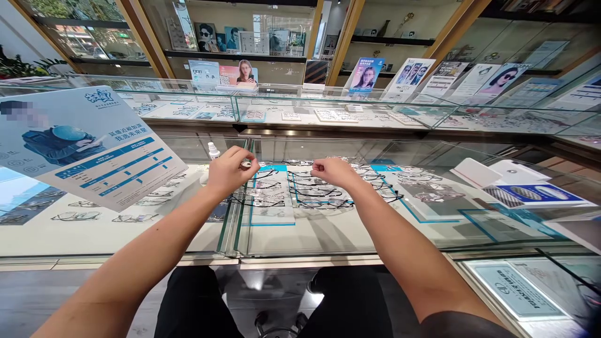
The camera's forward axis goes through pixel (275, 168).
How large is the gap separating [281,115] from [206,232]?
1.316 metres

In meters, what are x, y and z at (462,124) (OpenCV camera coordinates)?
(1.867, -0.588, 1.461)

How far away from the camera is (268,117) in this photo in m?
1.321

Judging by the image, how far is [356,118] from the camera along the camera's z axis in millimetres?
1381

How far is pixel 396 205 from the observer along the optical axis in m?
0.641

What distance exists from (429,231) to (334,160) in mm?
612

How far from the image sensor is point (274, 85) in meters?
1.752

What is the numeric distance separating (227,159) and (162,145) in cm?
24.2

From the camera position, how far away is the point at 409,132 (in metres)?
1.492

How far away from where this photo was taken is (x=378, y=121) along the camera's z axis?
1382 millimetres

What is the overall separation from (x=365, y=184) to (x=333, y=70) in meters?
2.189

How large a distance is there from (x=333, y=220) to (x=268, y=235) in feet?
0.856

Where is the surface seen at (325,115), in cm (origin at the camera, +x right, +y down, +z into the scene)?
(46.9, -66.0, 137.9)

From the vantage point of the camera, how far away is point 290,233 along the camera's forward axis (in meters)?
0.513

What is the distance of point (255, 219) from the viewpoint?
0.511 m

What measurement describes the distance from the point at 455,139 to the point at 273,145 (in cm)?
207.9

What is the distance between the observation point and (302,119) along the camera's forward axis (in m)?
1.309

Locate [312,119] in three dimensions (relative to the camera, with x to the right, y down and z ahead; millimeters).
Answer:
(329, -586, 1315)
